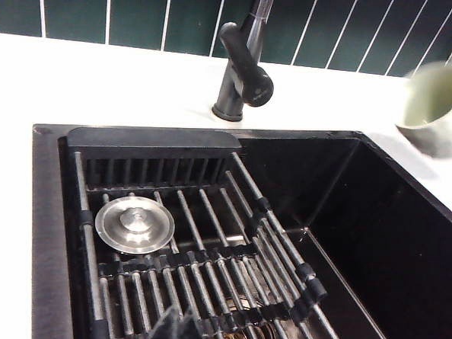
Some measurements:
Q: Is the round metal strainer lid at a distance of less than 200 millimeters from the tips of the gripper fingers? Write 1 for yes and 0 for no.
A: 0
